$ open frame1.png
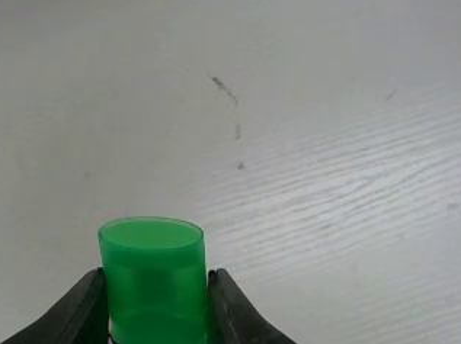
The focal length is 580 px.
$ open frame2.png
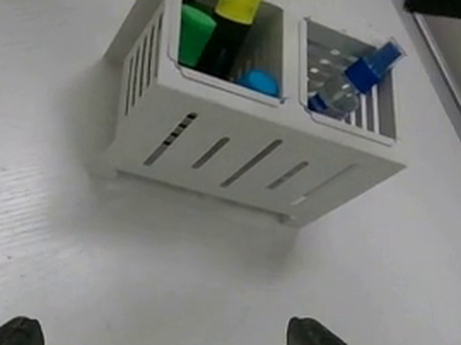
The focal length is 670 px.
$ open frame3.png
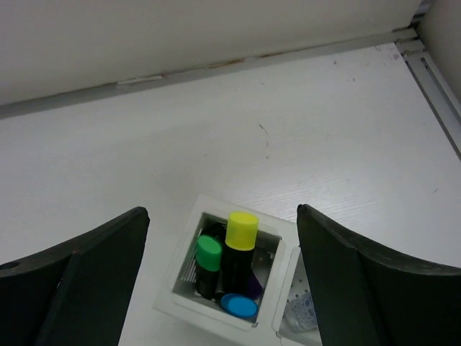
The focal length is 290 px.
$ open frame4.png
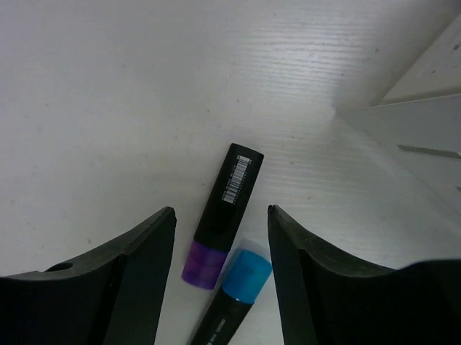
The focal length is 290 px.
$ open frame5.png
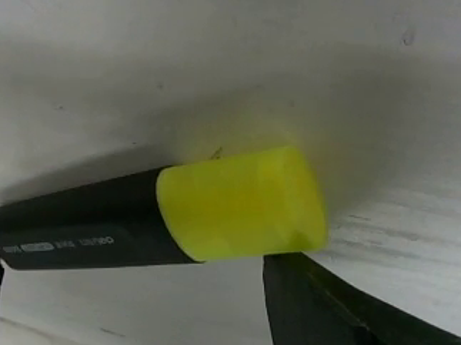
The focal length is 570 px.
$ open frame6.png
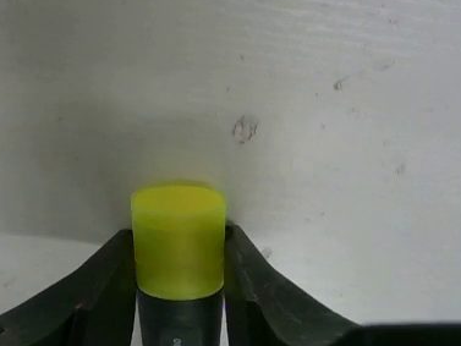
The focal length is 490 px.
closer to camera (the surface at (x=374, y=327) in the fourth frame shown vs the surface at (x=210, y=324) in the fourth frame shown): The surface at (x=374, y=327) in the fourth frame shown
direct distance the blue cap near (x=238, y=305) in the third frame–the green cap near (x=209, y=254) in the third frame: 0.049 meters
